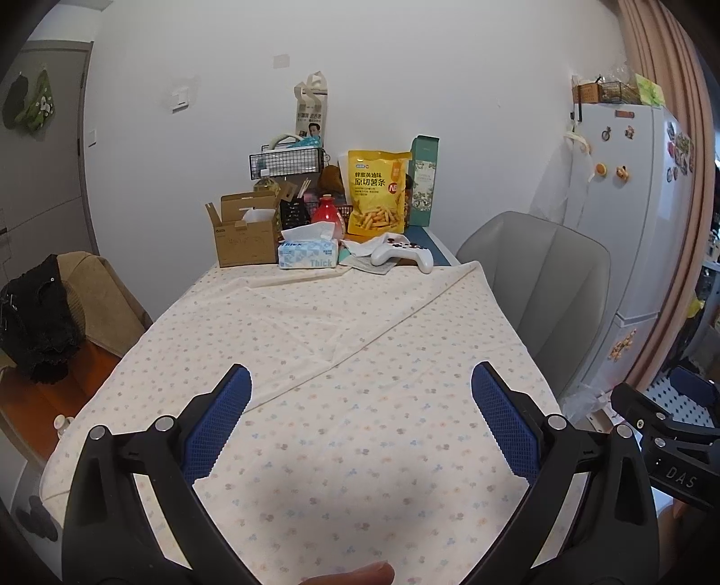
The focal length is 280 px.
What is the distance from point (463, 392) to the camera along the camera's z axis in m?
0.33

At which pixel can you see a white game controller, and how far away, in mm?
(406, 251), 656 mm

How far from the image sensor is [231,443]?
0.25m

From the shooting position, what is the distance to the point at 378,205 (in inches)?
33.25

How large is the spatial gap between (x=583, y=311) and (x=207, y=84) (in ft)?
4.90

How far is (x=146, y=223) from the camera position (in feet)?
3.48

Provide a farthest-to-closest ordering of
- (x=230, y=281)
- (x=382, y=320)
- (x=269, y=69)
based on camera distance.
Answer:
(x=269, y=69) > (x=230, y=281) > (x=382, y=320)

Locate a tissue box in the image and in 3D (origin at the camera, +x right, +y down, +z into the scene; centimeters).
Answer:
(308, 254), at (-11.6, -7.8, 62.3)

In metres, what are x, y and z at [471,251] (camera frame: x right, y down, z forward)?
(0.317, -0.104, 0.740)

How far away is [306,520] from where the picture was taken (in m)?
0.18

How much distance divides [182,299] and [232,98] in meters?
0.86

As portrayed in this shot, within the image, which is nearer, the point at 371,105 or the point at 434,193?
the point at 371,105

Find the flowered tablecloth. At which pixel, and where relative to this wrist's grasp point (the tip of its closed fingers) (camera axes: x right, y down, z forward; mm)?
(341, 360), offset (-25, 66, 249)

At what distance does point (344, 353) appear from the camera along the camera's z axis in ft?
1.28

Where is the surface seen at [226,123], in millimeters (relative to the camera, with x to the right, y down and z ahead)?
(-539, -666, 877)

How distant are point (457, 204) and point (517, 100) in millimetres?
573

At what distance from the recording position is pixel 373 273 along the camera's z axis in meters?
0.63

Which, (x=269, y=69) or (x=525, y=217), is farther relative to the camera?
(x=269, y=69)

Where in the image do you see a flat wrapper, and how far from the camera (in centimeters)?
(371,265), 67.1 centimeters

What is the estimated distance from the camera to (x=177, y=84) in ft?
2.50

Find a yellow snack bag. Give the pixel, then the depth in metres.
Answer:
(378,198), 0.834 metres

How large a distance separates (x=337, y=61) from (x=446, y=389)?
1106mm

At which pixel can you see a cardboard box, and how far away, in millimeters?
(245, 234), 631 millimeters
